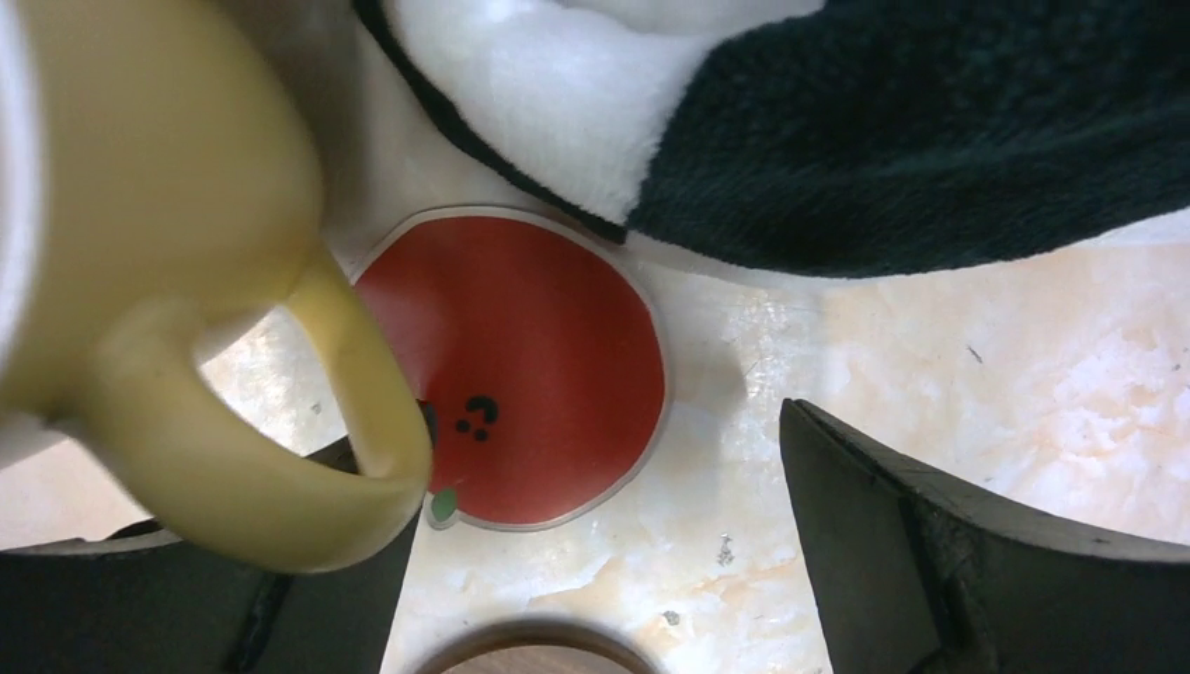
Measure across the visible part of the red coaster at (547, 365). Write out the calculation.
Physical span ≈ 8.6 cm
Edge pixels: (475, 206), (569, 518)
Apparent span = √((569 − 475)² + (518 − 206)²) = 326 px
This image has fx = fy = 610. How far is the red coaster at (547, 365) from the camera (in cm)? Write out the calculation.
Distance = focal length × physical span / apparent span = 610 × 8.6 / 326 = 16.1 cm
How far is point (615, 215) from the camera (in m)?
0.089
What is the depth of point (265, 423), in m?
0.153
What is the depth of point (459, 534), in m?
0.164
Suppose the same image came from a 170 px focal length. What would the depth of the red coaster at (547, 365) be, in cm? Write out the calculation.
Distance = focal length × physical span / apparent span = 170 × 8.6 / 326 = 4.5 cm
